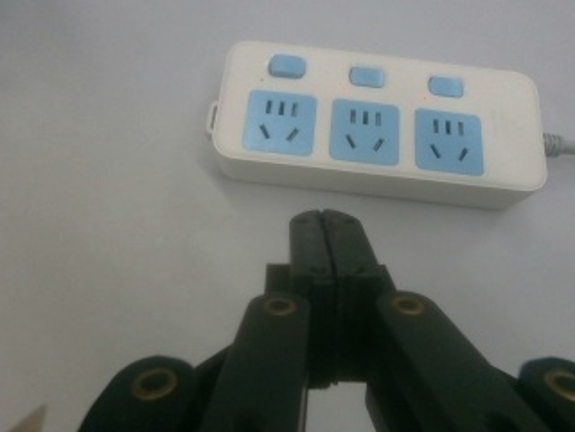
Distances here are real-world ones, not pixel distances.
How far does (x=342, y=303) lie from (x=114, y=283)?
149 mm

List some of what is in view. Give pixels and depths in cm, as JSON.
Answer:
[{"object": "blue switch", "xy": [286, 65], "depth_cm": 20.2}, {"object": "strip", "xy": [376, 126], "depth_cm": 19.5}]

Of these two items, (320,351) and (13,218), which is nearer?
(320,351)

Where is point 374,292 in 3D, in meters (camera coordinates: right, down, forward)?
(0.018, 0.016, 0.082)

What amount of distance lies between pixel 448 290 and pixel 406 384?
0.16 metres

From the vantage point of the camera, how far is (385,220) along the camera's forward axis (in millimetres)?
211

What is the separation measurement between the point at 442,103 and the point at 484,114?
2.2 cm

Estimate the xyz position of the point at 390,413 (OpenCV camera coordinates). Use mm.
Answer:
(18, 34, 67)

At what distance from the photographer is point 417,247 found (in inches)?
8.18

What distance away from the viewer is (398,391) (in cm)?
6.5

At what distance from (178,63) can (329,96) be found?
99 millimetres

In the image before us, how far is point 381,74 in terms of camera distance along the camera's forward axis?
20.6cm

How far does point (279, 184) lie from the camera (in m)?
0.21

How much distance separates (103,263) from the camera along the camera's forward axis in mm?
196

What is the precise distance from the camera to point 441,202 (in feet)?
0.70

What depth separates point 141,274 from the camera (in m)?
0.20

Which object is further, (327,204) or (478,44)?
(478,44)

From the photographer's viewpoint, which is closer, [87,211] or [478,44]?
[87,211]
